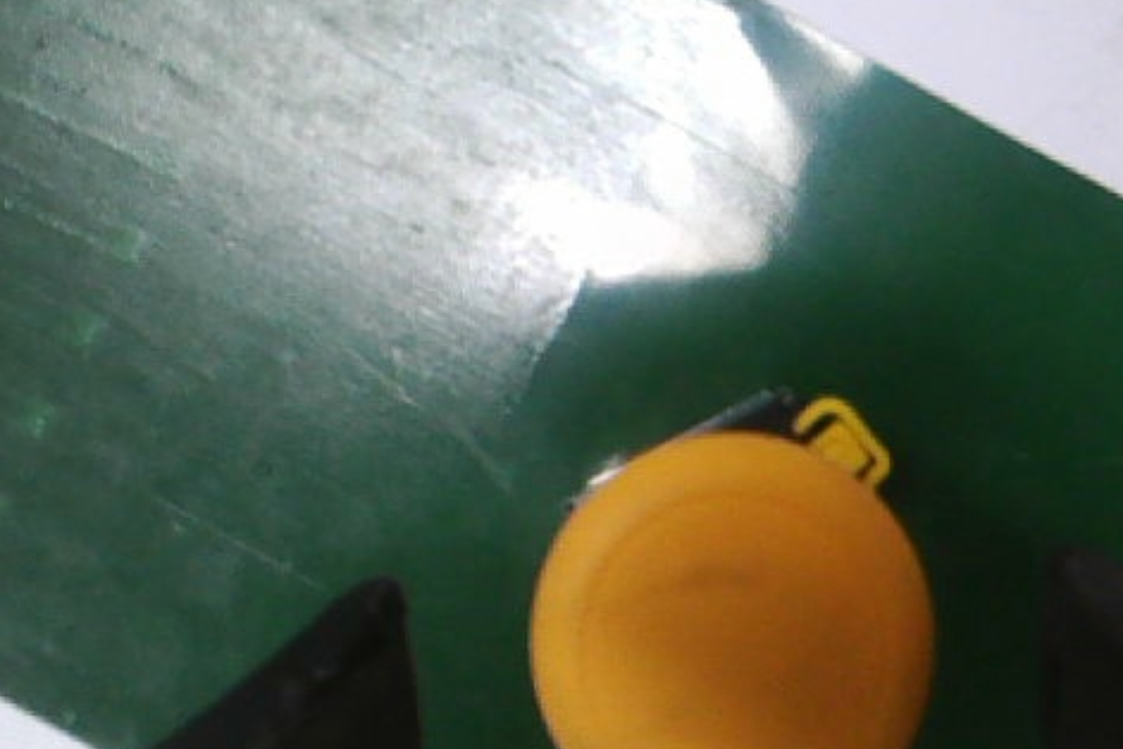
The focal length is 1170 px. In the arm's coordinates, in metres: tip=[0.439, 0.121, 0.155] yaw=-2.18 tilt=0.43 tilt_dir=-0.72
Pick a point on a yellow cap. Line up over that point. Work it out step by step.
Yellow cap: at (735, 616)
Where the gripper would land: (745, 659)
Offset right in the image ≈ -0.001 m
Offset up in the image ≈ 0.004 m
Image right, in the arm's axes = (cos(yaw), sin(yaw)) = (cos(-2.18), sin(-2.18)) = (-0.572, -0.820)
Image up, in the arm's axes = (-sin(yaw), cos(yaw)) = (0.820, -0.572)
Move = offset right × image right + offset up × image up = -0.001 × (-0.572, -0.820) + 0.004 × (0.820, -0.572) = (0.004, -0.001) m
New position = tip + move = (0.439, 0.121) + (0.004, -0.001) = (0.443, 0.120) m
Distance to move = √(0.004² + (-0.001)²) = 0.004 m
Lined up already (within 0.02 m)? 0.004 < 0.02, so yes
